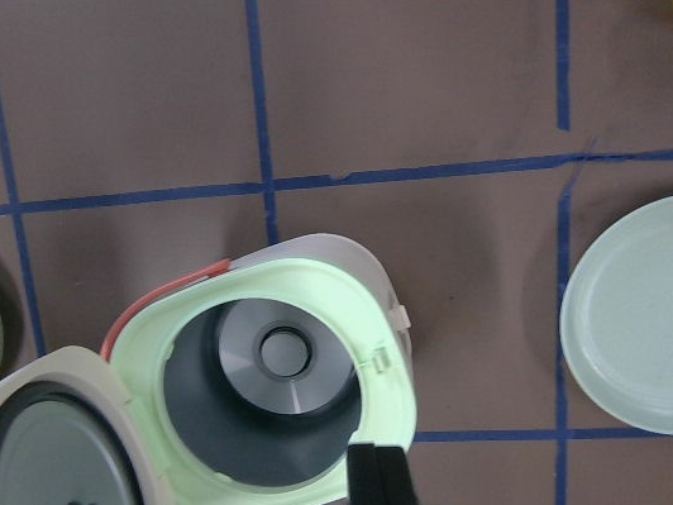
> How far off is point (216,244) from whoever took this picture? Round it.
Maybe 52 cm.
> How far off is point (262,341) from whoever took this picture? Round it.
Maybe 46 cm.
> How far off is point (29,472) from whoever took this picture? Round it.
Maybe 30 cm.
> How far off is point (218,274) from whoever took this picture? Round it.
Maybe 39 cm.
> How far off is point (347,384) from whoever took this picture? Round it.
Maybe 45 cm.
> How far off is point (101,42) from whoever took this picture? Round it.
Maybe 50 cm.
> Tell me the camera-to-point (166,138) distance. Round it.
Looks like 51 cm.
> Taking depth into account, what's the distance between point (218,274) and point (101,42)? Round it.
About 25 cm, straight-line.
